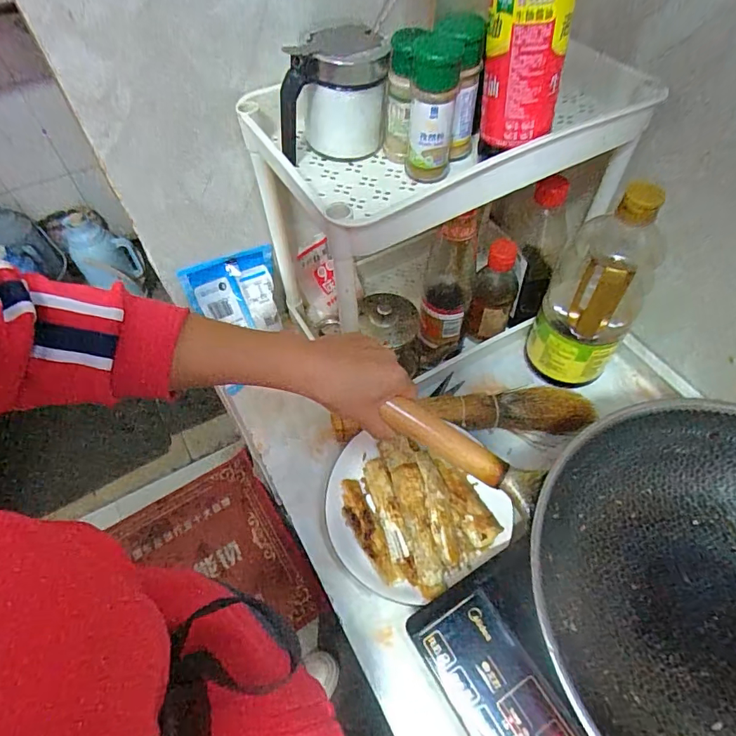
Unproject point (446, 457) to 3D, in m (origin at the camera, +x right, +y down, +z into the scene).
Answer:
(0.067, 0.076, 0.399)

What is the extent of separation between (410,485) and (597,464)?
18.1 cm

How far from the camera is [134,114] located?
41.5 cm

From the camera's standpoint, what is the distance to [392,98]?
0.407 meters

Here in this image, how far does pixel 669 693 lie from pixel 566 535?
0.133 metres

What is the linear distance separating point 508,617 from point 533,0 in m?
0.480

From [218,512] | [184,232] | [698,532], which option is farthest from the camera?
[218,512]

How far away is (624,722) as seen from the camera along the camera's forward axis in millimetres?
353

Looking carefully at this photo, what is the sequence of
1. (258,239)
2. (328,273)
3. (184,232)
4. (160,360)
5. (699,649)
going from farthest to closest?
1. (328,273)
2. (258,239)
3. (184,232)
4. (699,649)
5. (160,360)

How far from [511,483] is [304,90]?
1.248 feet

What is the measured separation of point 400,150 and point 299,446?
34.4 centimetres

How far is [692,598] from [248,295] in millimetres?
559

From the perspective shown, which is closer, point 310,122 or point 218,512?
point 310,122

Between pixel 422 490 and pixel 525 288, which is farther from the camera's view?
pixel 525 288

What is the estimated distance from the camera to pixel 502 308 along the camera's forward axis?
1.910 ft

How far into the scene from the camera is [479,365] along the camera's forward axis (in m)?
0.654

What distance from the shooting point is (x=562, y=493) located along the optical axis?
1.424 ft

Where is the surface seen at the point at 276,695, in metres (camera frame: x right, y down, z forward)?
(-0.056, 0.203, 0.291)

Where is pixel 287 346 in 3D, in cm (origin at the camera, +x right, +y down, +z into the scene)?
(-6.2, -1.6, 36.0)

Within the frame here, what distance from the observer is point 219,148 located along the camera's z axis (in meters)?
0.479

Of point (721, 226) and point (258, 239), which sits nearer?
point (721, 226)

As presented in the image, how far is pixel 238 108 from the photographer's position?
0.434m

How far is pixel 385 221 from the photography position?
1.167ft
